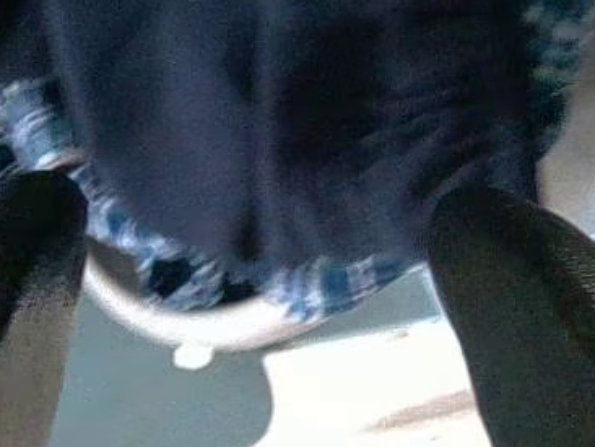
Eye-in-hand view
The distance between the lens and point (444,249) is 0.106 m.
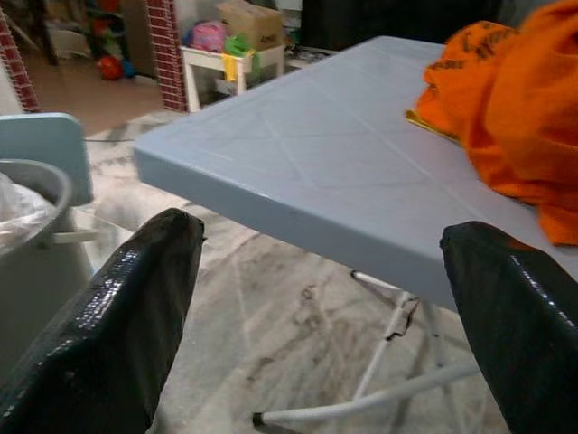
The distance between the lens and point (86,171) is 0.730 m.
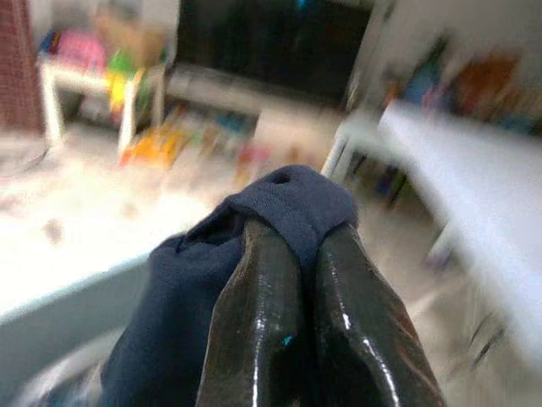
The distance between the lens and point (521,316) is 0.361 m.
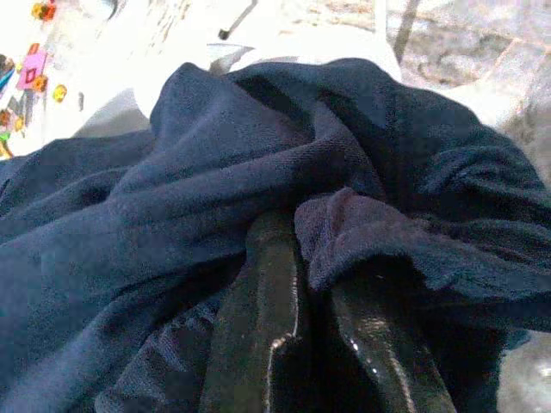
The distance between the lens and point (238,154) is 0.094 m.
